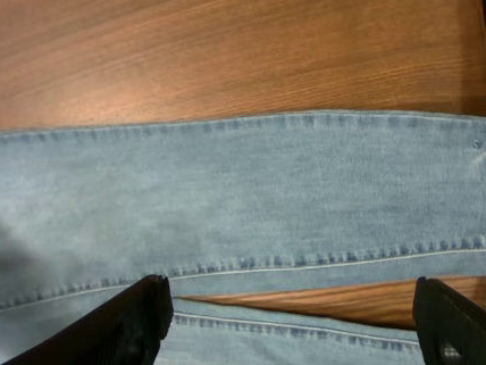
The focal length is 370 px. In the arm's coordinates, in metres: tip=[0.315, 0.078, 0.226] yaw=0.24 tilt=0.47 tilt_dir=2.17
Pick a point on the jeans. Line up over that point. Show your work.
Jeans: at (324, 198)
Spot straight below the gripper: (339, 201)
Error right in the picture ≈ -0.014 m
Error up in the picture ≈ 0.002 m
Picture right, in the arm's axes = (cos(yaw), sin(yaw)) = (cos(0.24), sin(0.24)) = (0.971, 0.238)
Picture up, in the arm's axes = (-sin(yaw), cos(yaw)) = (-0.238, 0.971)
Move = error right · picture right + error up · picture up = -0.014 · (0.971, 0.238) + 0.002 · (-0.238, 0.971) = (-0.014, -0.001) m
New position = tip + move = (0.315, 0.078) + (-0.014, -0.001) = (0.301, 0.077) m
Length of the move = √((-0.014)² + (-0.001)²) = 0.014 m
Already lined up (within 0.02 m)? 0.014 < 0.02, so yes
